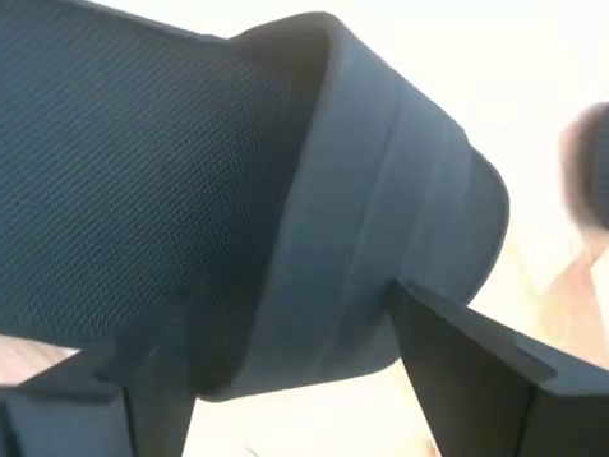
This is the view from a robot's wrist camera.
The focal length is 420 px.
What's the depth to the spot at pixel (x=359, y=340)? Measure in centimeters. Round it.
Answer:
about 11 centimeters
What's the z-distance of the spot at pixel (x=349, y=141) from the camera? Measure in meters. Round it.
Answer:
about 0.09 meters
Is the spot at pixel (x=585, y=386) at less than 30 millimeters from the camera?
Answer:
no
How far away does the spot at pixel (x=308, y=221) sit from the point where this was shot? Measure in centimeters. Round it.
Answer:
about 9 centimeters
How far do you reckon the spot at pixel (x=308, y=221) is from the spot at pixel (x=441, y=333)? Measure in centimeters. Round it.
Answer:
about 4 centimeters
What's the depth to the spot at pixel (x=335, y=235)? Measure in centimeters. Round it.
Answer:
about 10 centimeters
